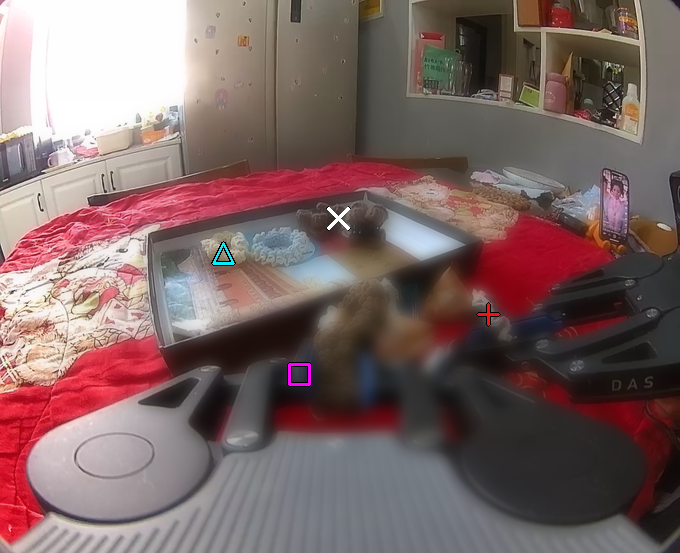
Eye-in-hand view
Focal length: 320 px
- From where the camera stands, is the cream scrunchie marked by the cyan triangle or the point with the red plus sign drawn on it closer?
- the point with the red plus sign drawn on it
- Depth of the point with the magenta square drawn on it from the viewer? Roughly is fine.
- 11 cm
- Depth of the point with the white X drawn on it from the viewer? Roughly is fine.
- 39 cm
